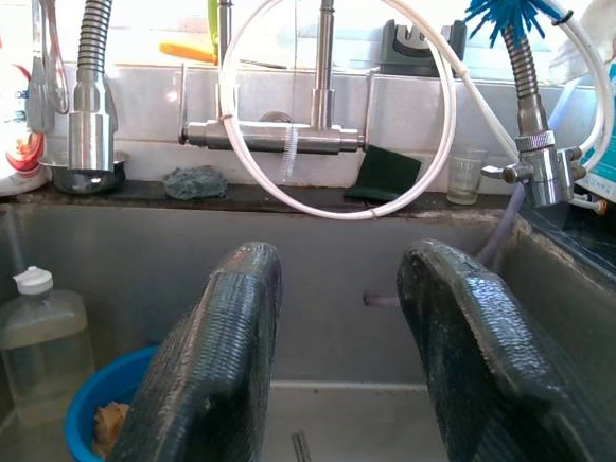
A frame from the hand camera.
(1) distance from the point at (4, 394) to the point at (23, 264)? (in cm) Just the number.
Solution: 13.2
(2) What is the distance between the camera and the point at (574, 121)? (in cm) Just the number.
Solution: 43.2
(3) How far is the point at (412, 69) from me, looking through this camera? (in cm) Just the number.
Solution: 47.0
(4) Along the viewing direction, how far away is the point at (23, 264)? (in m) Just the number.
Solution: 0.446
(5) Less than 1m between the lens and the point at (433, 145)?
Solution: yes
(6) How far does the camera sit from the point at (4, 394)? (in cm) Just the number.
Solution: 42.4
